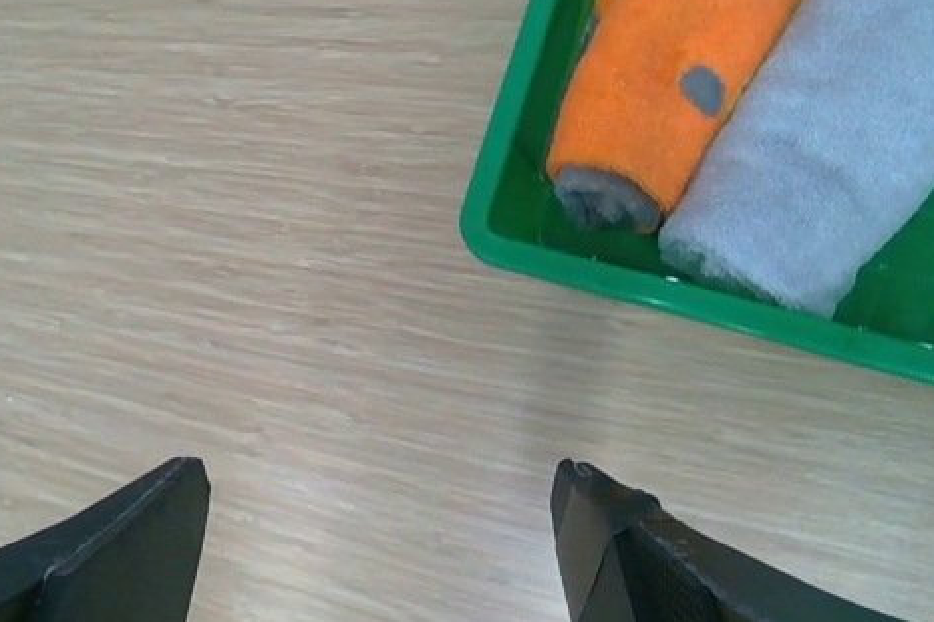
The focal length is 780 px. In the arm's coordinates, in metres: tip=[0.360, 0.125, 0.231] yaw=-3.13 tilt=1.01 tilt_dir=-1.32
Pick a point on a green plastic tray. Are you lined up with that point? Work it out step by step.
Green plastic tray: pixel (933, 314)
Spot straight below the gripper: (554, 465)
Error right in the image ≈ 0.148 m
Error up in the image ≈ 0.059 m
Image right, in the arm's axes = (cos(yaw), sin(yaw)) = (cos(-3.13), sin(-3.13)) = (-1.000, -0.012)
Image up, in the arm's axes = (-sin(yaw), cos(yaw)) = (0.012, -1.000)
Move = error right × image right + error up × image up = 0.148 × (-1.000, -0.012) + 0.059 × (0.012, -1.000) = (-0.147, -0.061) m
Target = tip + move = (0.360, 0.125) + (-0.147, -0.061) = (0.213, 0.064) m
Distance to move = √((-0.147)² + (-0.061)²) = 0.159 m
Lined up (within 0.02 m)? 0.159 ≥ 0.02, so no
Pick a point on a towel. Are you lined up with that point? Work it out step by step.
Towel: pixel (901, 46)
Spot straight below the gripper: (554, 465)
Error right in the image ≈ 0.127 m
Error up in the image ≈ 0.140 m
Image right, in the arm's axes = (cos(yaw), sin(yaw)) = (cos(-3.13), sin(-3.13)) = (-1.000, -0.012)
Image up, in the arm's axes = (-sin(yaw), cos(yaw)) = (0.012, -1.000)
Move = error right × image right + error up × image up = 0.127 × (-1.000, -0.012) + 0.140 × (0.012, -1.000) = (-0.125, -0.142) m
Target = tip + move = (0.360, 0.125) + (-0.125, -0.142) = (0.235, -0.017) m
Distance to move = √((-0.125)² + (-0.142)²) = 0.189 m
Lined up (within 0.02 m)? 0.189 ≥ 0.02, so no
